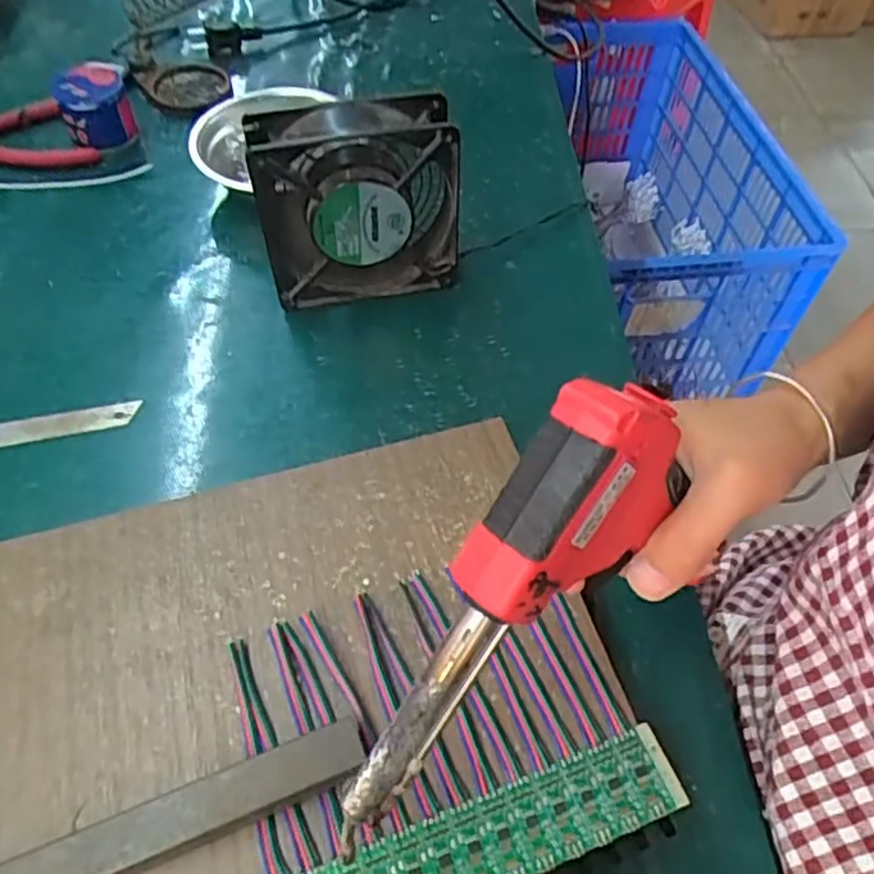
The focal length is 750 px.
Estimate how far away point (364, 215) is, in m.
0.45
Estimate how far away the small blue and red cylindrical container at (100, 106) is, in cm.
59.3
